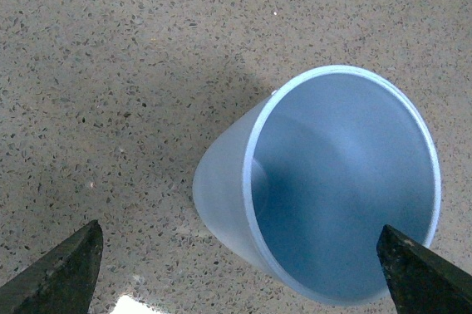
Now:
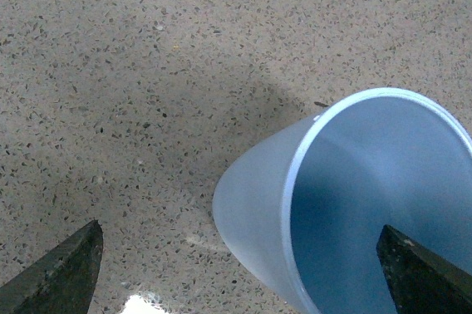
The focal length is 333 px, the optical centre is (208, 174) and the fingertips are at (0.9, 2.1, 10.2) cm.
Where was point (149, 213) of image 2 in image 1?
[132, 199]
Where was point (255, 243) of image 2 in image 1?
[230, 223]
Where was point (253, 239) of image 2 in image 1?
[228, 219]
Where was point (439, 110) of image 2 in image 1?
[388, 85]
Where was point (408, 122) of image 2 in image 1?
[362, 99]
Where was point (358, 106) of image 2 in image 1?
[311, 84]
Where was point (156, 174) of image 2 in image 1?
[138, 161]
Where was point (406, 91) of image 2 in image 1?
[358, 69]
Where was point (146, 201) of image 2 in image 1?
[129, 187]
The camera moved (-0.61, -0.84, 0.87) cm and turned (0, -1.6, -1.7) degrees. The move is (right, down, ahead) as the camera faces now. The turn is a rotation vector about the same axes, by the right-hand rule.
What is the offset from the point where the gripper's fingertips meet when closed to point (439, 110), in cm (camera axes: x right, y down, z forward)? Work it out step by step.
In image 1: (388, 85)
Lens distortion: small
Without the rotation = (388, 85) rotated by (0, 1.6, 1.7) degrees = (403, 89)
Shift in x = 403 − 439 = -36 px
Pixels from centre = 403 − 208 = 195 px
Depth = (focal length × move right − pixels from centre × move ahead) ÷ shift = (333 × (-0.61) − 195 × 0.87) ÷ (-36) = (-203.13 − 169.65) ÷ (-36) = -372.78 ÷ (-36) = 10.4 cm
Right of the camera = (x − centre x) × depth ÷ focal length = (439 − 208) × 10.4 ÷ 333 = 7.2 cm
Down from the camera = (y − centre y) × depth ÷ focal length = (110 − 174) × 10.4 ÷ 333 = -2.0 cm
From the fingertips = (right, down, depth) − fingertips = (7.2, -2.0, 10.4) − (0.9, 2.1, 10.2) = (6.3, -4.1, 0.2) cm
Between the fingers? no
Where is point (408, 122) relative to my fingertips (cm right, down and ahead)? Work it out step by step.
In image 1: (362, 99)
Lens distortion: small
Without the rotation = (362, 99) rotated by (0, 1.6, 1.7) degrees = (376, 103)
Shift in x = 376 − 408 = -32 px
Pixels from centre = 376 − 208 = 168 px
Depth = (focal length × move right − pixels from centre × move ahead) ÷ shift = (333 × (-0.61) − 168 × 0.87) ÷ (-32) = (-203.13 − 146.16) ÷ (-32) = -349.29 ÷ (-32) = 10.9 cm
Right of the camera = (x − centre x) × depth ÷ focal length = (408 − 208) × 10.9 ÷ 333 = 6.5 cm
Down from the camera = (y − centre y) × depth ÷ focal length = (122 − 174) × 10.9 ÷ 333 = -1.7 cm
From the fingertips = (right, down, depth) − fingertips = (6.5, -1.7, 10.9) − (0.9, 2.1, 10.2) = (5.6, -3.8, 0.7) cm
Between the fingers? no
